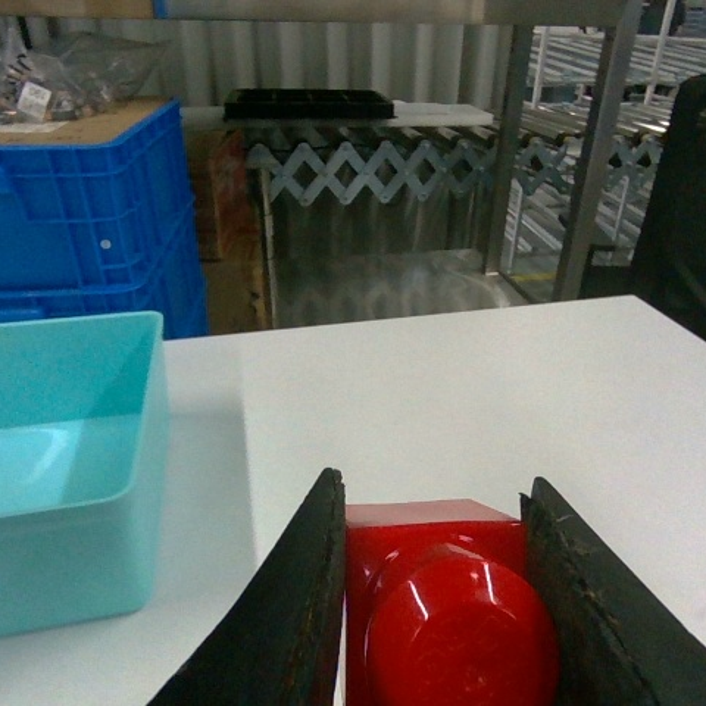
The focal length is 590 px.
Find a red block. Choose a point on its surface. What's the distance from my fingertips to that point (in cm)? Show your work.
Where the fingertips would meet: at (424, 502), depth ≈ 10.1 cm
Red block: at (444, 619), depth ≈ 7.4 cm
Forward = object depth - fingertip depth = 7.4 - 10.1 = -2.7 cm
Right of the fingertips ≈ 0.0 cm
Down from the fingertips ≈ 0.9 cm
Total distance = sqrt(forward^2 + right^2 + down^2) = sqrt((-2.7)^2 + 0.0^2 + 0.9^2) = 2.8 cm
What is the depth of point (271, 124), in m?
1.557
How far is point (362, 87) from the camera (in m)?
2.100
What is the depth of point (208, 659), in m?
0.063
